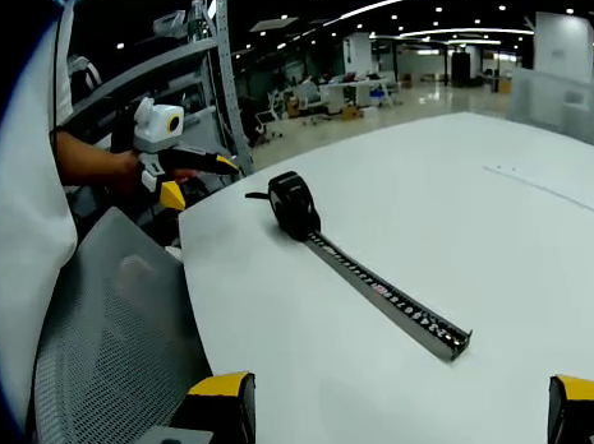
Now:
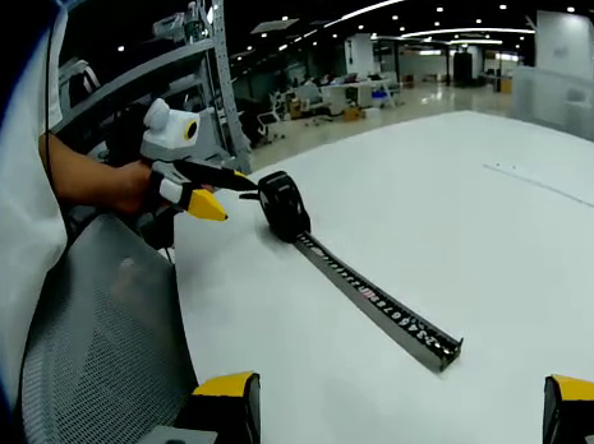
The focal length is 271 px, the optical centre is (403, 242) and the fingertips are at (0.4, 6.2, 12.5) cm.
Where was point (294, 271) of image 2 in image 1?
[304, 268]
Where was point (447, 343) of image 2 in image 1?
[457, 335]
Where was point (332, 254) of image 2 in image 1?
[344, 253]
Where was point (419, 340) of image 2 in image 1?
[431, 332]
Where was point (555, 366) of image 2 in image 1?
[558, 367]
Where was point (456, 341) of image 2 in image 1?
[466, 333]
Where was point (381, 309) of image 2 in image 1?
[394, 304]
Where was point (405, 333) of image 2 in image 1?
[418, 326]
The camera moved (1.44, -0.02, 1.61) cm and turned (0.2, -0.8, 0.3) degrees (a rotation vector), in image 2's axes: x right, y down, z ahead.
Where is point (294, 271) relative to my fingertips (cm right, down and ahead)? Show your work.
Same point in image 1: (304, 268)
Lens distortion: too large to triangulate
Depth ~ 30.2 cm
Right of the camera ~ -12.9 cm
Down from the camera ~ 3.4 cm
From the fingertips = (right, down, depth) - fingertips = (-12.9, 3.4, 30.2) - (0.4, 6.2, 12.5) = (-13.3, -2.8, 17.7) cm
Between the fingers? no
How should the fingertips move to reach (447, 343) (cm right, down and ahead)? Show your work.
Same point in image 1: (457, 335)
Lens distortion: small
Without the rotation = (457, 335) rotated by (-0.2, 0.8, -0.3) degrees = (462, 336)
Parallax in x = 462 - 447 = 15 px
Pixels from centre = 462 - 403 = 59 px
Depth = (focal length * move right - pixels from centre * move ahead) / parallax = (271 * 1.44 - 59 * 1.61) / 15 = (390.24 - 94.99) / 15 = 295.25 / 15 = 19.7 cm
Right of the camera ~ 3.4 cm
Down from the camera ~ 7.8 cm
From the fingertips = (right, down, depth) - fingertips = (3.4, 7.8, 19.7) - (0.4, 6.2, 12.5) = (3.0, 1.6, 7.2) cm
Between the fingers? no
